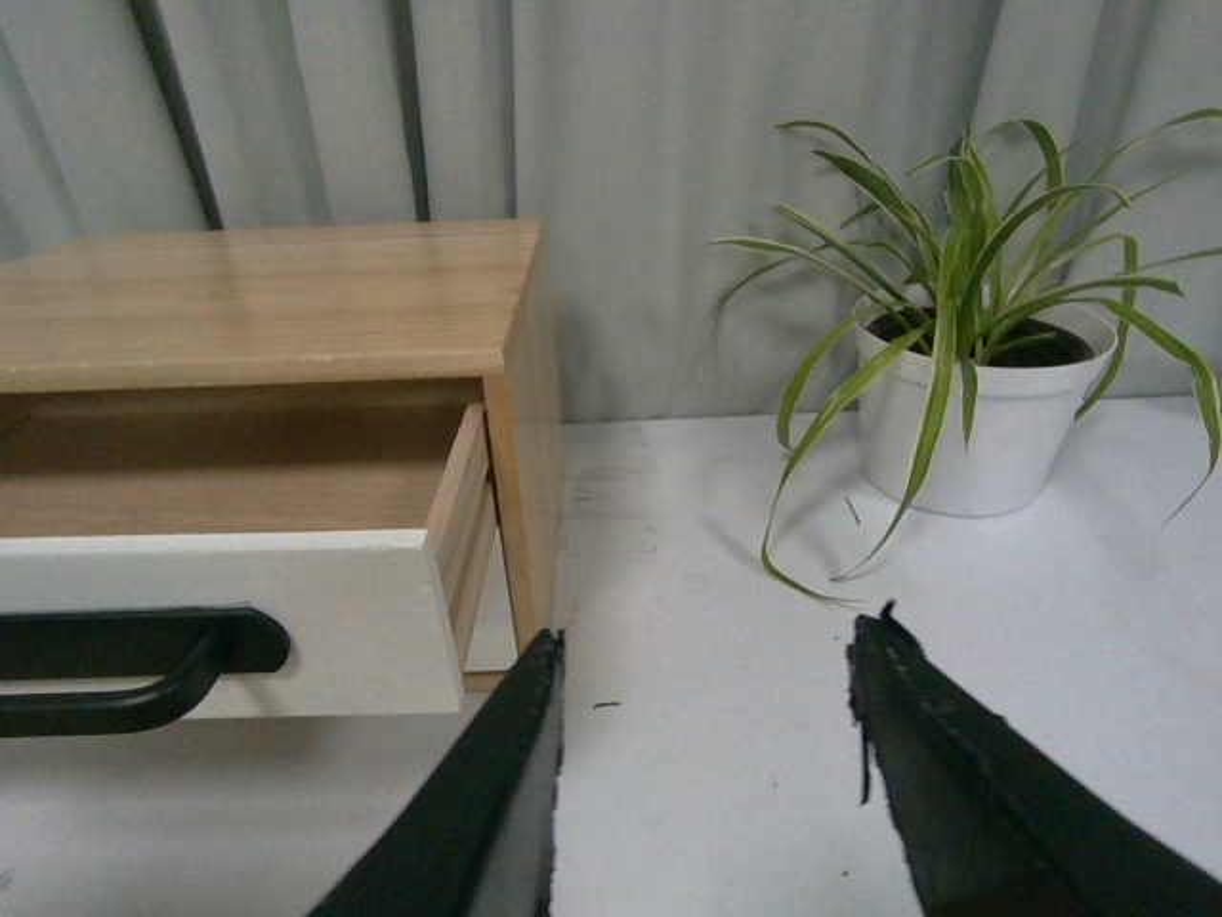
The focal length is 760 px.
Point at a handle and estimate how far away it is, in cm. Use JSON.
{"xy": [62, 644], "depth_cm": 24.6}
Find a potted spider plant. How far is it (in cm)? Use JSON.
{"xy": [1016, 342], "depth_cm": 56.0}
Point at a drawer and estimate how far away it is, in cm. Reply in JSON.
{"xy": [325, 507], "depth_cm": 37.3}
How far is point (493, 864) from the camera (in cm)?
6.6
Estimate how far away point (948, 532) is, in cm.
55.7
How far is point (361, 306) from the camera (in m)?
0.385
